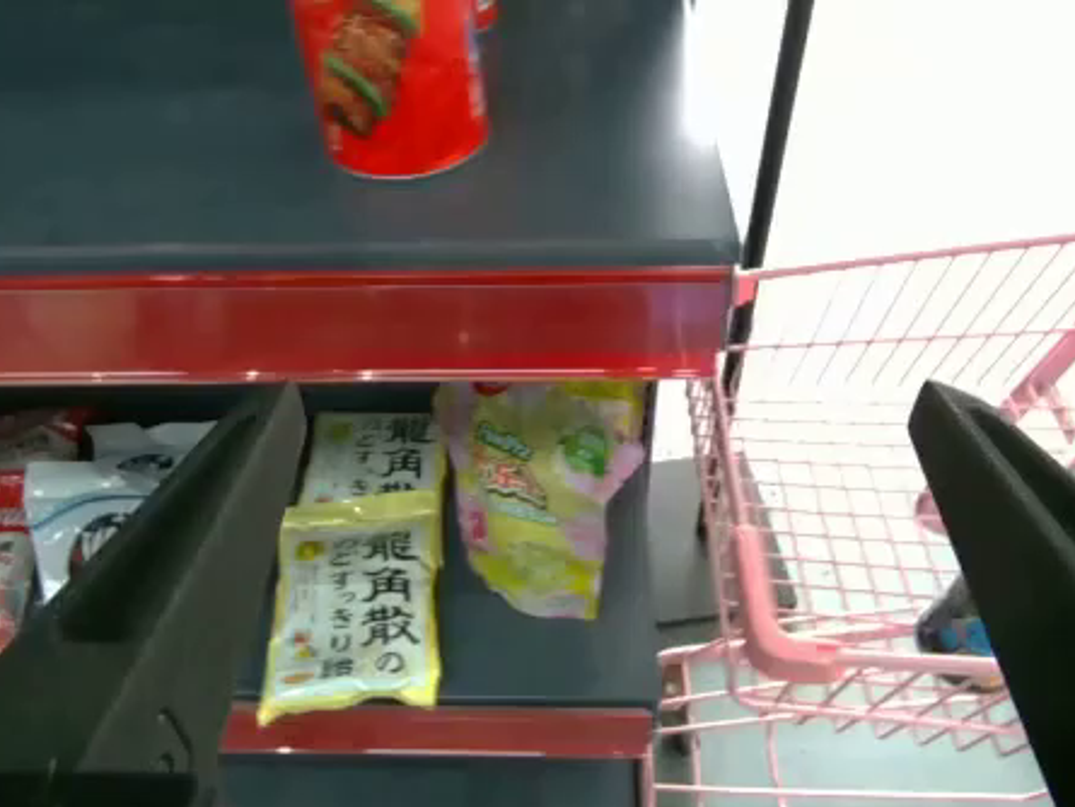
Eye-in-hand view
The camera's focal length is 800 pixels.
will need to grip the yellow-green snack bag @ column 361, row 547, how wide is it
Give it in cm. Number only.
11.6
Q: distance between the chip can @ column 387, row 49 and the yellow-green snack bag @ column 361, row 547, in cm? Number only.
42.2
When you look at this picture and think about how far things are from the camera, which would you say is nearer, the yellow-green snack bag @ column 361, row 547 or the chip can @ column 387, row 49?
chip can
